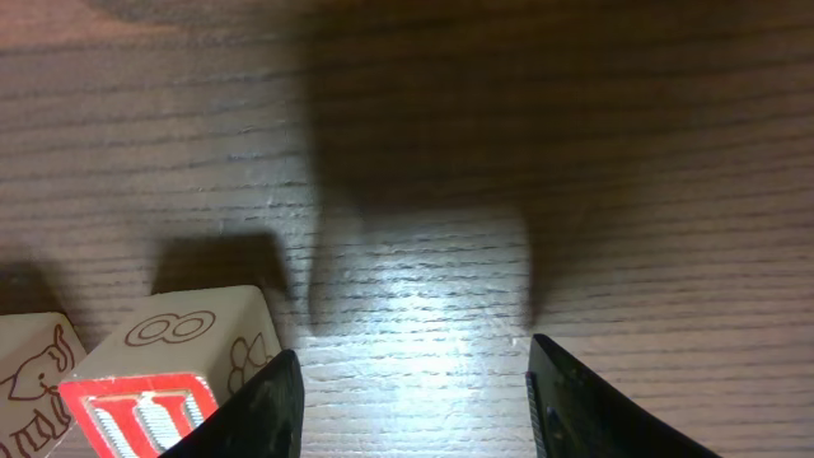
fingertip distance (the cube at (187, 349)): 5 centimetres
